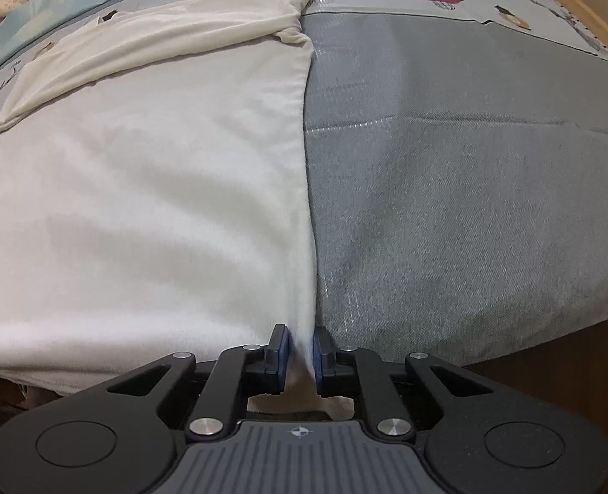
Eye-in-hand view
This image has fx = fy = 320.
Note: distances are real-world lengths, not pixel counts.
point-to-point distance point (409,72)–point (62,91): 402 mm.
distance from camera to point (530,330): 165 mm.
distance camera to point (422,140): 218 mm.
relative depth point (62,91) wrt point (112,146): 45 mm.
